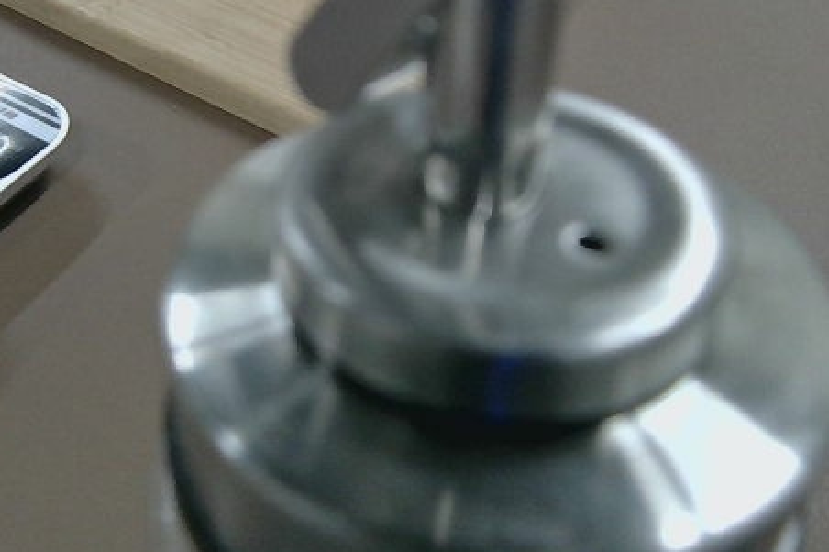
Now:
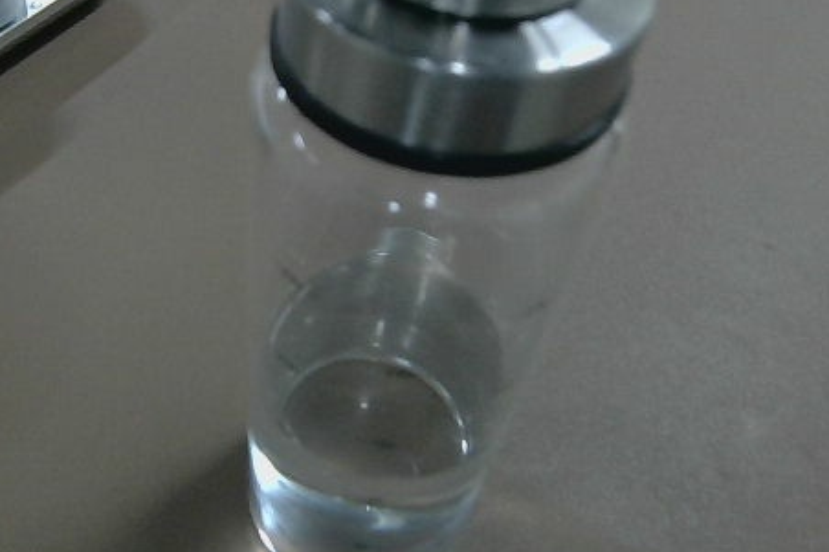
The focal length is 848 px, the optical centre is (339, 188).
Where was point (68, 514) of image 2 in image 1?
out of view
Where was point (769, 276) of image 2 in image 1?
out of view
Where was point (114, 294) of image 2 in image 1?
out of view
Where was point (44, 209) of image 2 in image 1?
out of view
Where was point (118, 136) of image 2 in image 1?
[63, 381]
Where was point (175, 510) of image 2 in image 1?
out of view
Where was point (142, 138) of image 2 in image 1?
[92, 382]
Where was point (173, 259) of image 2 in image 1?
out of view
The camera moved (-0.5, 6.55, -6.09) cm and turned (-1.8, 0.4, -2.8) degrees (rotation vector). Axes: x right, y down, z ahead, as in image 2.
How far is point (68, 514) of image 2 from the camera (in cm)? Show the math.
Same point in image 1: out of view, so can't triangulate
Depth ≈ 22.4 cm
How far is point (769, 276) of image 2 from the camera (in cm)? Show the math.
Same point in image 1: out of view, so can't triangulate
Depth ≈ 29.3 cm
